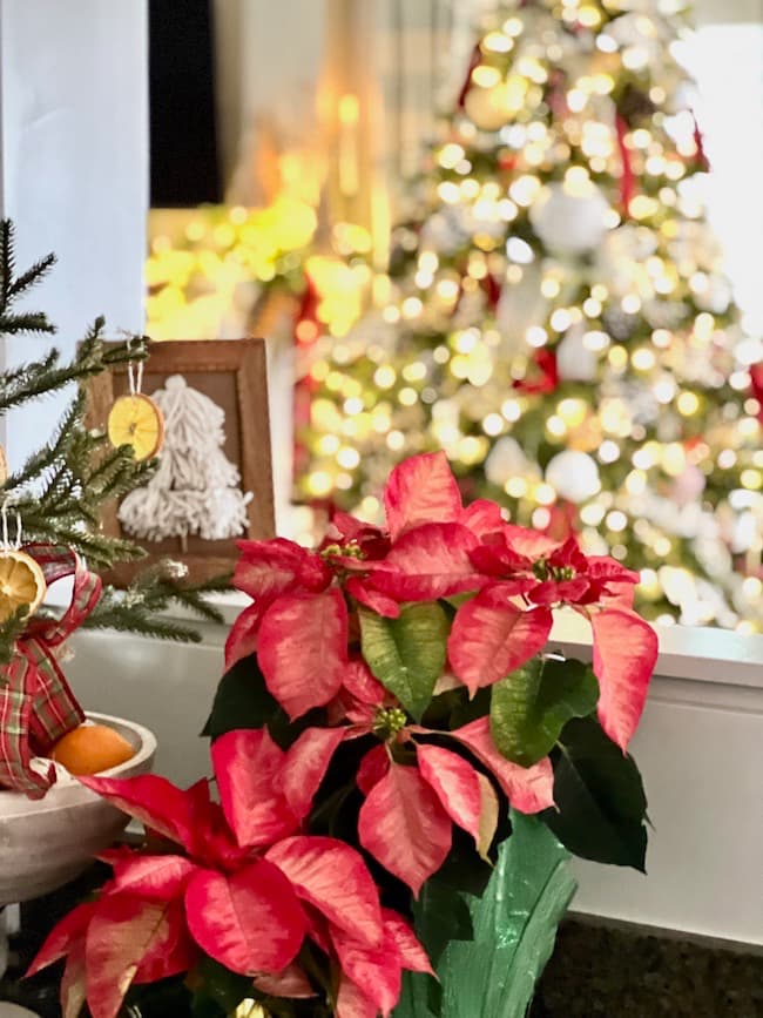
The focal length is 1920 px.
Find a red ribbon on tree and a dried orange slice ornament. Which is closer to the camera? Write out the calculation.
Red ribbon on tree: at (625, 166), depth ≈ 390.6 cm
Dried orange slice ornament: at (136, 425), depth ≈ 171.4 cm
Comparison: 171.4 < 390.6
Closer to the camera: dried orange slice ornament
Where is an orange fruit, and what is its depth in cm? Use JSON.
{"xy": [92, 749], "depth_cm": 147.1}
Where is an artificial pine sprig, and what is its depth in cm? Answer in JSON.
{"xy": [156, 602], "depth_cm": 163.9}
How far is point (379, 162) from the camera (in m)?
4.789
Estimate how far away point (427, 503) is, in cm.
138.9
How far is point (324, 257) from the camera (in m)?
4.769
